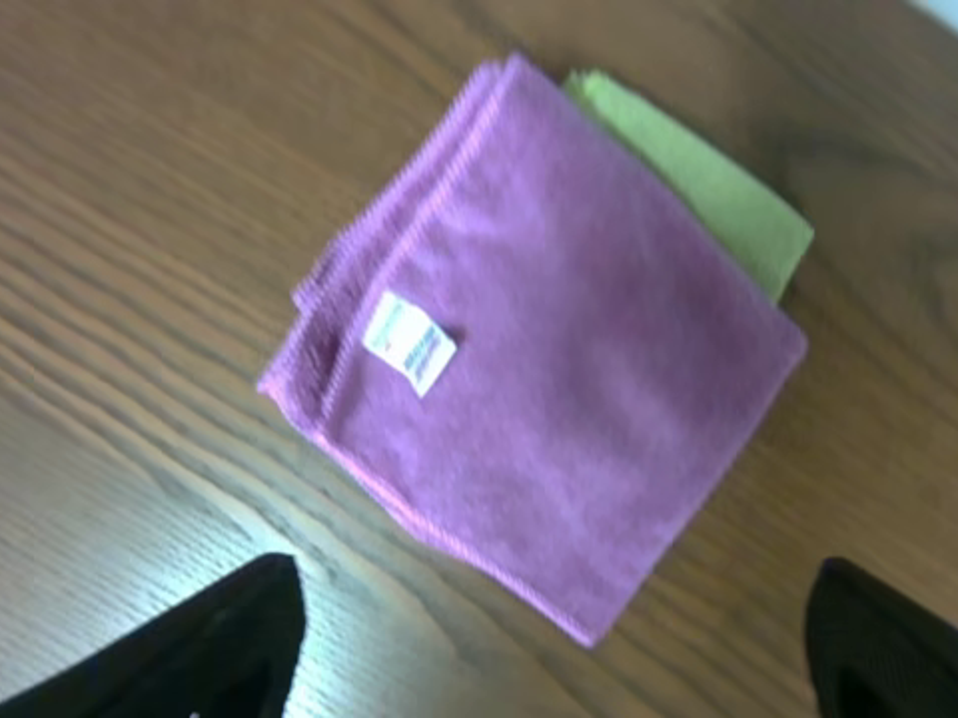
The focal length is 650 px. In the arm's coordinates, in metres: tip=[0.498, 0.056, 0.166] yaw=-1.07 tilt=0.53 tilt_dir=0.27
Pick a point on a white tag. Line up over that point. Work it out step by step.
White tag: at (406, 338)
Spot straight below the gripper: (497, 482)
Offset right in the picture ≈ -0.031 m
Offset up in the picture ≈ 0.049 m
Picture right, in the arm's axes = (cos(yaw), sin(yaw)) = (cos(-1.07), sin(-1.07)) = (0.480, -0.877)
Picture up, in the arm's axes = (-sin(yaw), cos(yaw)) = (0.877, 0.480)
Move = offset right × picture right + offset up × picture up = -0.031 × (0.480, -0.877) + 0.049 × (0.877, 0.480) = (0.028, 0.051) m
Target = tip + move = (0.498, 0.056) + (0.028, 0.051) = (0.526, 0.107) m
Distance to move = √(0.028² + 0.051²) = 0.058 m
Lined up before moving (within 0.02 m)? 0.058 ≥ 0.02, so no
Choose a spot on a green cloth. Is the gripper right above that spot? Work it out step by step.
Green cloth: at (741, 210)
Spot straight below the gripper: (497, 482)
Offset right in the picture ≈ 0.096 m
Offset up in the picture ≈ 0.105 m
Picture right, in the arm's axes = (cos(yaw), sin(yaw)) = (cos(-1.07), sin(-1.07)) = (0.480, -0.877)
Picture up, in the arm's axes = (-sin(yaw), cos(yaw)) = (0.877, 0.480)
Move = offset right × picture right + offset up × picture up = 0.096 × (0.480, -0.877) + 0.105 × (0.877, 0.480) = (0.138, -0.034) m
Target = tip + move = (0.498, 0.056) + (0.138, -0.034) = (0.636, 0.022) m
Distance to move = √(0.138² + (-0.034)²) = 0.142 m
Lined up (within 0.02 m)? 0.142 ≥ 0.02, so no
